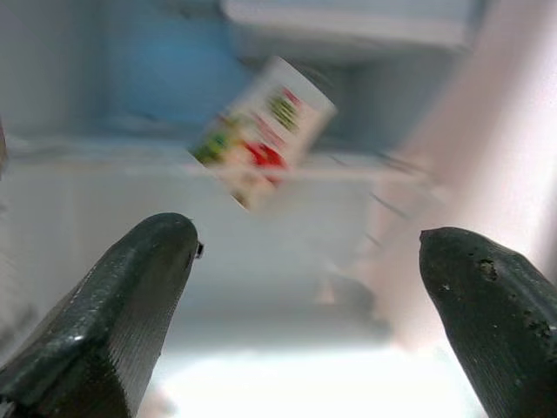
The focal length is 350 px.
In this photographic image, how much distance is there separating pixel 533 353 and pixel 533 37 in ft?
0.740

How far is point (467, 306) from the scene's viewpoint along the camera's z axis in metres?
0.078

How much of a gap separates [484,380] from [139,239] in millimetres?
79

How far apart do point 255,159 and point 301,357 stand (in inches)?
7.68

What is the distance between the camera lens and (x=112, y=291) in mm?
61

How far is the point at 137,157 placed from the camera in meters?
0.303

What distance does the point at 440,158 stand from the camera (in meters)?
0.292

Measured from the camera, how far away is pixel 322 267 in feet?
1.344

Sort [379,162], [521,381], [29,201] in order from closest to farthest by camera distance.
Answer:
[521,381], [29,201], [379,162]

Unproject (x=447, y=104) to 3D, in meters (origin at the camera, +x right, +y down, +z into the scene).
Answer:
(0.138, -0.080, 0.283)

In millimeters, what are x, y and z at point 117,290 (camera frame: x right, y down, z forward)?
(-28, 15, 62)

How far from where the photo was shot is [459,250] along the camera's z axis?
0.267ft

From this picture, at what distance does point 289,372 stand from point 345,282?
13.3cm

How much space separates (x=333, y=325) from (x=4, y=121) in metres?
0.349

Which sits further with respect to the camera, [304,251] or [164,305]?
[304,251]

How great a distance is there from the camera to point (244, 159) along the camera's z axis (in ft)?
0.919

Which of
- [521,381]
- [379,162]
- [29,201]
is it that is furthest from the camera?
[379,162]

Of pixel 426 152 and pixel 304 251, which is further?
pixel 304 251

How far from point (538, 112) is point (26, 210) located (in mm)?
364

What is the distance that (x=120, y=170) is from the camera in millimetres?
273

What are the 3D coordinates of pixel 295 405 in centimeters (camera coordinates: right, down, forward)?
(1.4, 16.3, 28.2)

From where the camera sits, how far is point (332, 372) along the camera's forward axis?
320mm
